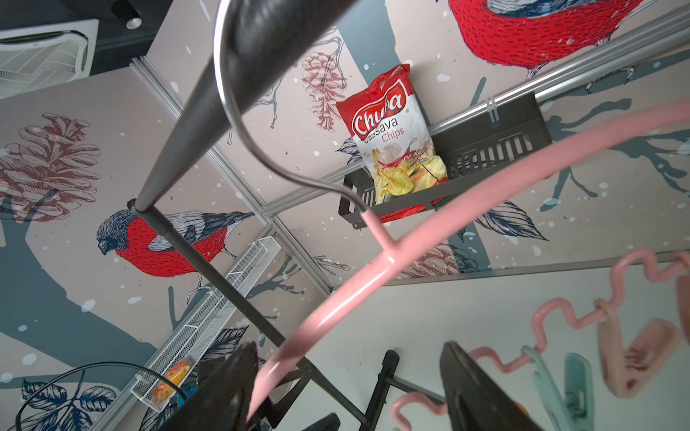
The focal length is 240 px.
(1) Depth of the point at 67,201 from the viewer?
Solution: about 53.4 cm
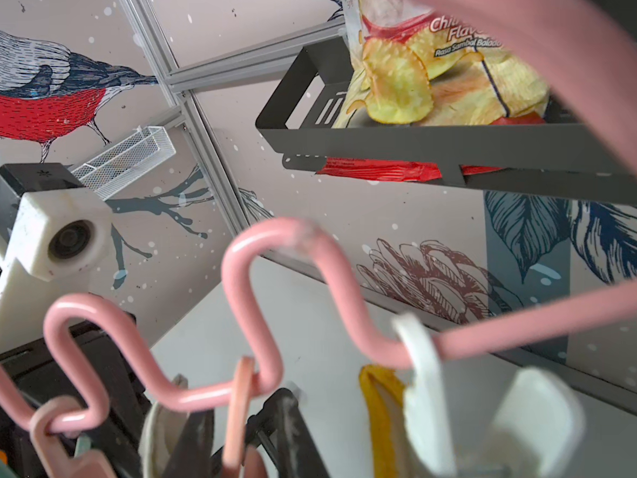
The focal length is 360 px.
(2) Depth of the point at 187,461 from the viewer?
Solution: about 7.2 cm
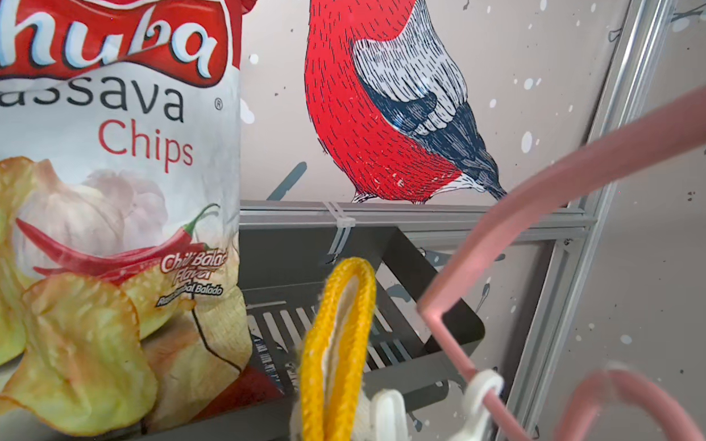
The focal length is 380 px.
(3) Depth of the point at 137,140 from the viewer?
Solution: about 15.0 cm
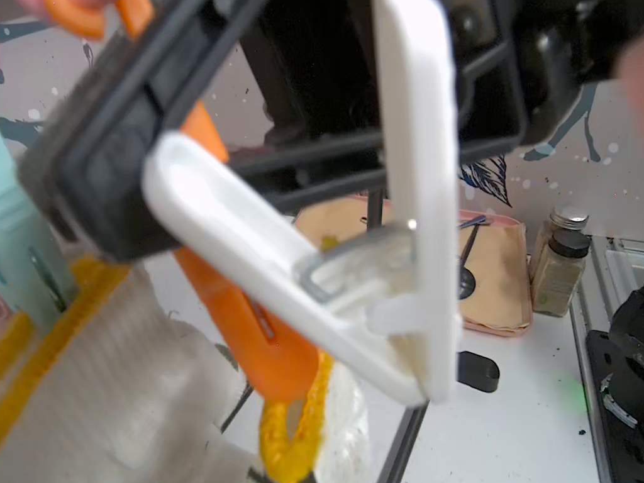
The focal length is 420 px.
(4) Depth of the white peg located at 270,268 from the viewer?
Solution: about 5.7 cm
